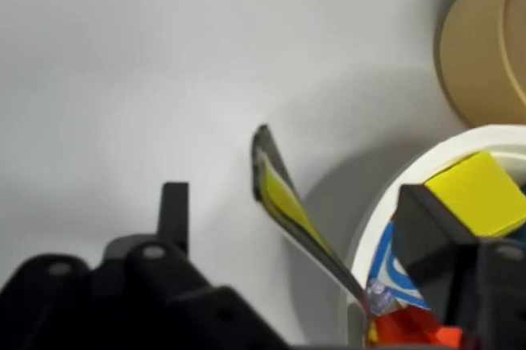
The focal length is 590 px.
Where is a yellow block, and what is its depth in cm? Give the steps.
Position in the image: (474, 186)
Edges: (453, 165), (512, 231)
Apparent span = √((512 - 453)² + (231 - 165)²) = 89 px
Physical span ≈ 3.3 cm
Depth = focal length · physical span / apparent span = 590 · 3.3 / 89 = 21.9 cm
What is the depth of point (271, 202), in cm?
13.6
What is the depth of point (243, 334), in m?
0.090
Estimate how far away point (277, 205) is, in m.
0.138
